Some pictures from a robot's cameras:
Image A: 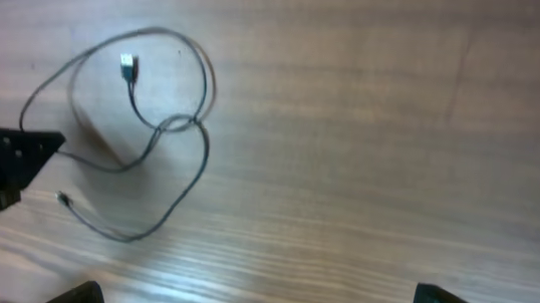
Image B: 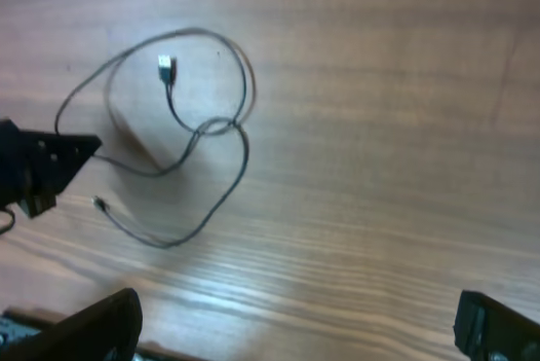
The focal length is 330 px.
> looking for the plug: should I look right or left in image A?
Left
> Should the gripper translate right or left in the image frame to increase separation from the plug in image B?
Right
